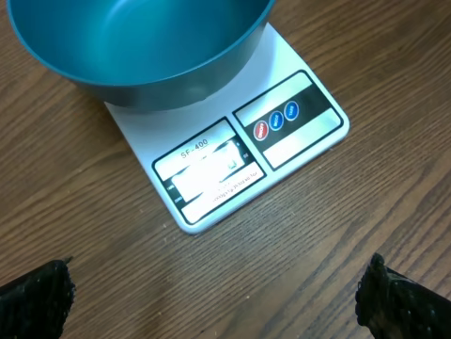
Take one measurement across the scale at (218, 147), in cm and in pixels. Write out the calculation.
Real span ≈ 15.2 cm
Opposite edges: (146, 172), (310, 69)
Apparent span = sqrt((310 - 146)^2 + (172 - 69)^2) = 194 px
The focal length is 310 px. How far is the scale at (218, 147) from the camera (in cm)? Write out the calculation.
Distance = focal length * real span / apparent span = 310 * 15.2 / 194 = 24.3 cm
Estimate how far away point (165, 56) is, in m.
0.24
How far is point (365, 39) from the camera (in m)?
0.27
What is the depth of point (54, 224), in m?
0.24
